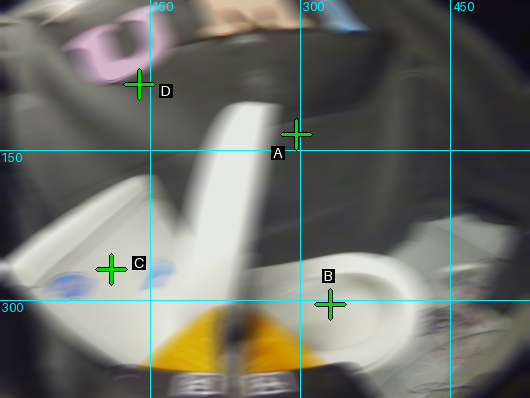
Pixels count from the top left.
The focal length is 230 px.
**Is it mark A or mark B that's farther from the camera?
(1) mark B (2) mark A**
(2)

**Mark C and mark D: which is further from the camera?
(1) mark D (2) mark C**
(1)

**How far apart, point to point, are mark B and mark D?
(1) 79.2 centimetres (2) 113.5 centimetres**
(1)

